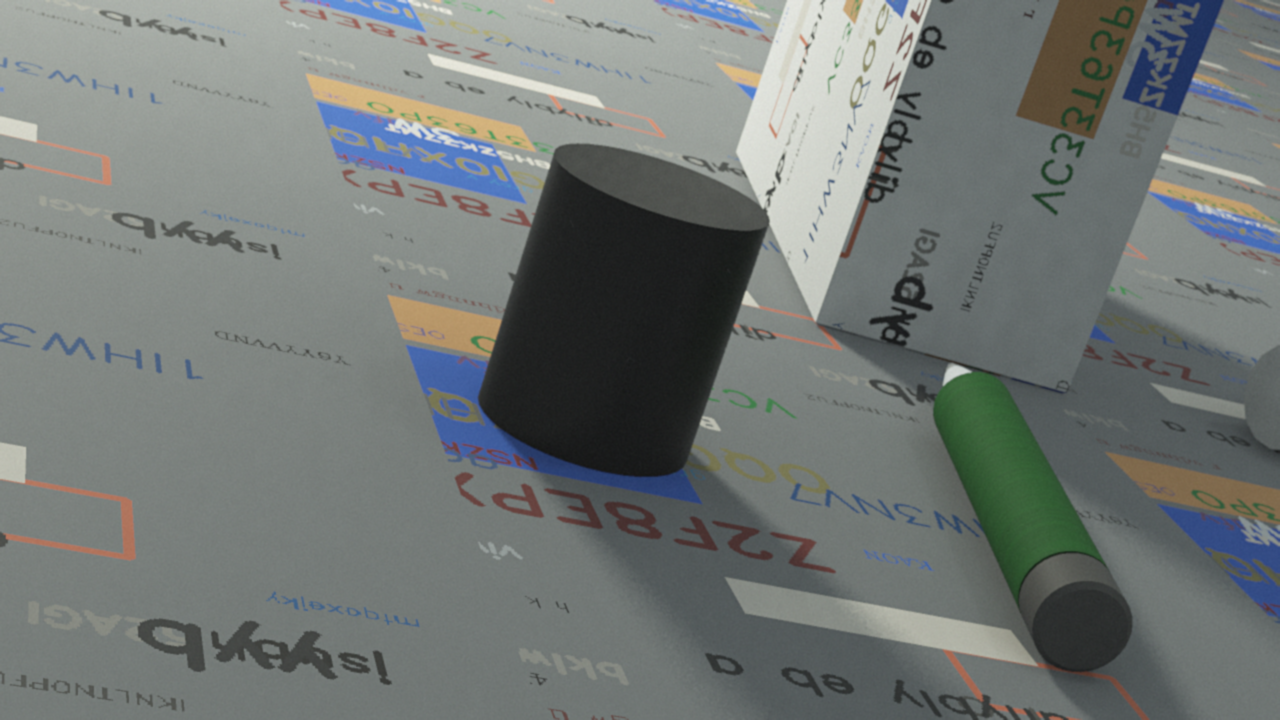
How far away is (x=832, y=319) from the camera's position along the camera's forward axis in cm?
50.4

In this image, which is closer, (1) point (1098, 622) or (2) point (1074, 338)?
(1) point (1098, 622)

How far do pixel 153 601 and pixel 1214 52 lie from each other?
3.622 ft

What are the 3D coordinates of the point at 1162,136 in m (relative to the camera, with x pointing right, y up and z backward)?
(0.115, 0.049, -0.495)

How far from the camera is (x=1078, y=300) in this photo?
507 millimetres

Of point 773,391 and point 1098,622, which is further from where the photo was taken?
point 773,391

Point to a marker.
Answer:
(1031, 525)

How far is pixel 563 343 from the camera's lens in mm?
374

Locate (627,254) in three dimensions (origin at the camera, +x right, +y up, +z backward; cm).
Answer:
(-0.2, 1.7, -36.7)

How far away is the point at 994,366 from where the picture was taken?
51.1cm

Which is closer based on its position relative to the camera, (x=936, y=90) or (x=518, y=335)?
(x=518, y=335)

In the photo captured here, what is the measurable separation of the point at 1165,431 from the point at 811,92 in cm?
12.7

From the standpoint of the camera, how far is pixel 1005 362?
51.1 centimetres

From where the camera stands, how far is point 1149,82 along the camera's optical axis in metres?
0.491

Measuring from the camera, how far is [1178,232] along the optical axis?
0.745m

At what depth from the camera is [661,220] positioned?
0.365 meters

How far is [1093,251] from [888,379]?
59 mm

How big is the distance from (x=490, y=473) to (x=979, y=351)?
0.178 metres
